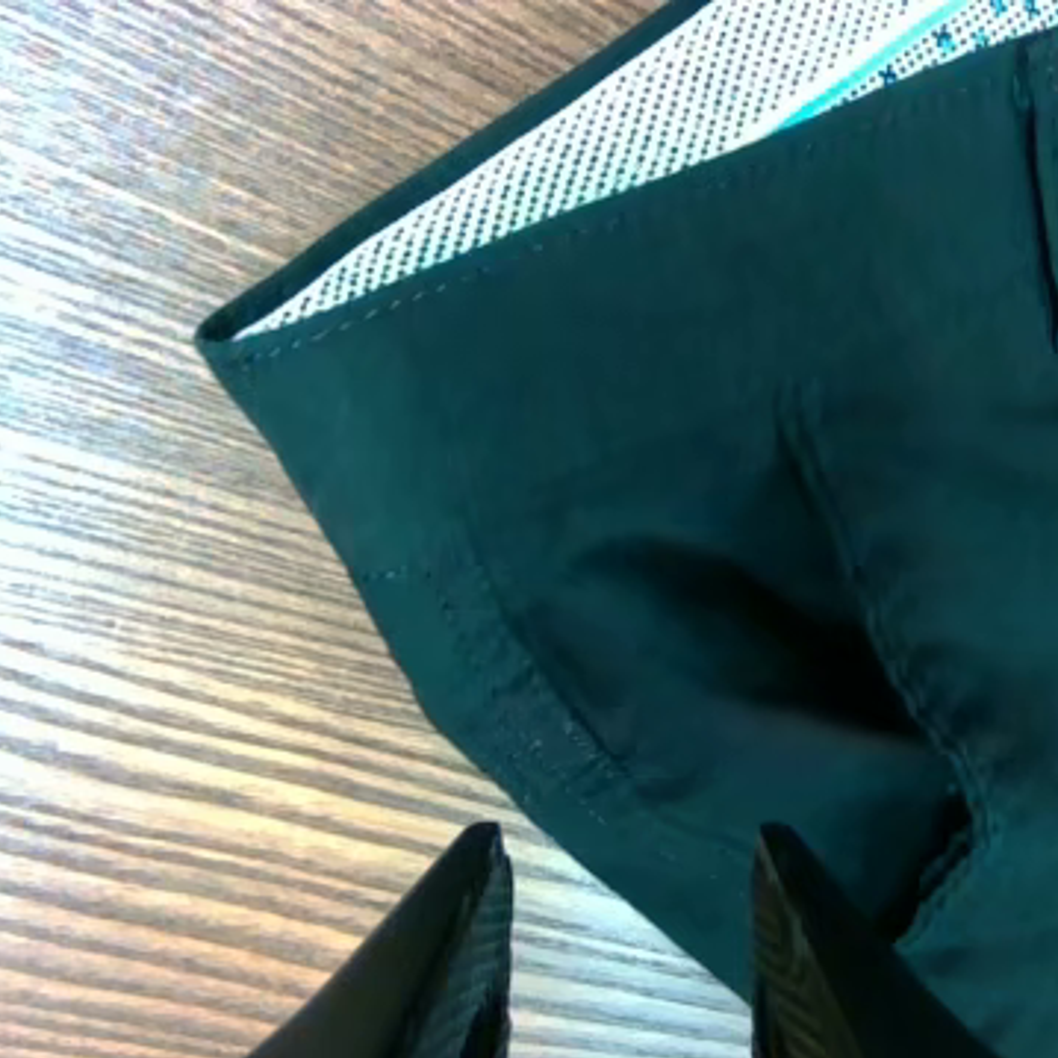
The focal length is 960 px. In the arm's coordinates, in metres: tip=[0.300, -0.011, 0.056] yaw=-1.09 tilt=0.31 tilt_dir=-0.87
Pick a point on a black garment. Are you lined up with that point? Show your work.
Black garment: at (941, 496)
Spot straight below the gripper: (511, 589)
Error right in the image: about 0.079 m
Error up in the image: about 0.008 m
Image right, in the arm's axes = (cos(yaw), sin(yaw)) = (cos(-1.09), sin(-1.09)) = (0.462, -0.887)
Image up, in the arm's axes = (-sin(yaw), cos(yaw)) = (0.887, 0.462)
Move = error right * image right + error up * image up = 0.079 * (0.462, -0.887) + 0.008 * (0.887, 0.462) = (0.044, -0.066) m
Target = tip + move = (0.300, -0.011) + (0.044, -0.066) = (0.344, -0.077) m
Length of the move = sqrt(0.044^2 + (-0.066)^2) = 0.079 m
Lined up (within 0.02 m)? 0.079 >= 0.02, so no
